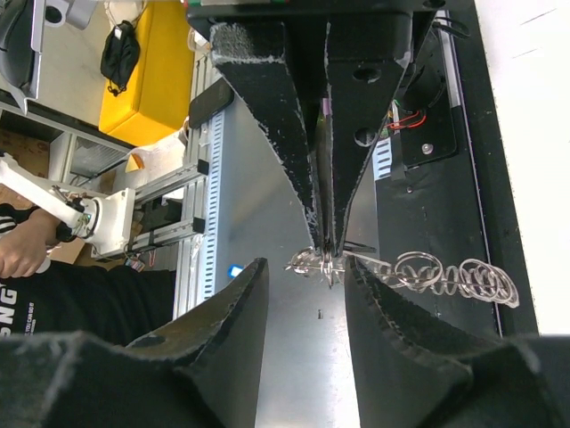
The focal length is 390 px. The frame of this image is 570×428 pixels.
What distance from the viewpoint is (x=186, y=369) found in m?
0.05

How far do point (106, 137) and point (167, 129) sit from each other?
0.47 metres

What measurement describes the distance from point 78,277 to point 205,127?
1.620 ft

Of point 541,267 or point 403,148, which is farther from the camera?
point 403,148

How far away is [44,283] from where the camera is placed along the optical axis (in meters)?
0.89

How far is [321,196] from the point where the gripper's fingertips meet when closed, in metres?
0.03

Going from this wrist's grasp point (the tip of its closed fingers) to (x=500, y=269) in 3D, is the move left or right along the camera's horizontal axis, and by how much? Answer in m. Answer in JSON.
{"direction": "right", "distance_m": 0.220}

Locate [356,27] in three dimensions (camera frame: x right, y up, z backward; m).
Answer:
(0.019, 0.049, -0.099)

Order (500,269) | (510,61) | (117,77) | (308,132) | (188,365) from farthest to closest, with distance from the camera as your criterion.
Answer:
(117,77) > (510,61) > (500,269) > (308,132) > (188,365)

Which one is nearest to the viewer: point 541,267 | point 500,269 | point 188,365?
point 188,365

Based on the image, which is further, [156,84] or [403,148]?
[156,84]

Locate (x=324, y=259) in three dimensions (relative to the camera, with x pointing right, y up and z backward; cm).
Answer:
(2.0, -2.3, -19.5)

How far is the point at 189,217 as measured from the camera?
2.655 feet

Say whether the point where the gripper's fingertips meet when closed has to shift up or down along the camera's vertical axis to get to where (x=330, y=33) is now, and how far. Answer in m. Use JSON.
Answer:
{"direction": "up", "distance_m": 0.066}

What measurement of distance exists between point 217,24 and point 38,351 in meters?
0.10

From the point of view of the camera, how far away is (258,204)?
67.4cm

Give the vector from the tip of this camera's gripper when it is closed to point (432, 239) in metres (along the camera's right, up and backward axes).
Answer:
(0.168, -0.011, -0.299)

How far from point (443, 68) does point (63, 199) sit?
2.770ft

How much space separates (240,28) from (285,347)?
1.698ft

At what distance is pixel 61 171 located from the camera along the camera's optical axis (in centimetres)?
240.3

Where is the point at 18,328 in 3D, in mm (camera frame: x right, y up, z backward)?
(-543, -234, -814)

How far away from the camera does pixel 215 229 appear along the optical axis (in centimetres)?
73.9

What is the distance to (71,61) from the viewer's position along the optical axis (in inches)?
90.26

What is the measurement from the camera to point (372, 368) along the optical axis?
84 mm

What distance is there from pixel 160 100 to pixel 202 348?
242.9 cm

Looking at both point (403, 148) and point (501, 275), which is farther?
point (403, 148)

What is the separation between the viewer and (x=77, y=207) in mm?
908
